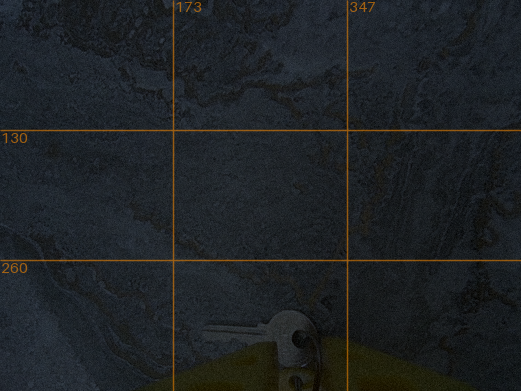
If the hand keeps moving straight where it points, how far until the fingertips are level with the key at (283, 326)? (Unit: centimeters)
1.4 centimeters

